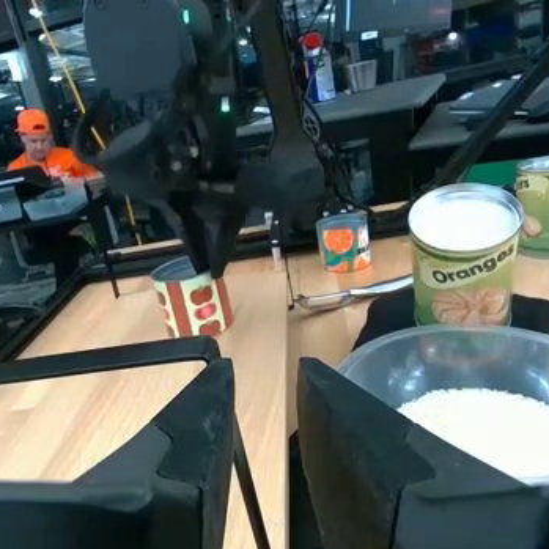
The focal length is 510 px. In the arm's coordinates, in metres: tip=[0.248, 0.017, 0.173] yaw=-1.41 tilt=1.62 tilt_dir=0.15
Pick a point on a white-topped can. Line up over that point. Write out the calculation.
White-topped can: pixel (467, 214)
Where the gripper would land: below the image
Offset right in the image ≈ 0.151 m
Offset up in the image ≈ 0.232 m
Image right, in the arm's axes = (cos(yaw), sin(yaw)) = (cos(-1.41), sin(-1.41)) = (0.160, -0.987)
Image up, in the arm's axes = (-sin(yaw), cos(yaw)) = (0.987, 0.160)
Move = offset right × image right + offset up × image up = 0.151 × (0.160, -0.987) + 0.232 × (0.987, 0.160) = (0.253, -0.112) m
New position = tip + move = (0.248, 0.017) + (0.253, -0.112) = (0.501, -0.095) m
Distance to move = √(0.253² + (-0.112)²) = 0.277 m
Lined up before the move (within 0.02 m)? 0.277 ≥ 0.02, so no
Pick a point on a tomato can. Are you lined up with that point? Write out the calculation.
Tomato can: pixel (195, 304)
Where the gripper would land: below the image
Offset right in the image ≈ -0.045 m
Offset up in the image ≈ 0.325 m
Image right, in the arm's axes = (cos(yaw), sin(yaw)) = (cos(-1.41), sin(-1.41)) = (0.160, -0.987)
Image up, in the arm's axes = (-sin(yaw), cos(yaw)) = (0.987, 0.160)
Move = offset right × image right + offset up × image up = -0.045 × (0.160, -0.987) + 0.325 × (0.987, 0.160) = (0.314, 0.096) m
New position = tip + move = (0.248, 0.017) + (0.314, 0.096) = (0.562, 0.113) m
Distance to move = √(0.314² + 0.096²) = 0.328 m
Lined up (within 0.02 m)? 0.328 ≥ 0.02, so no
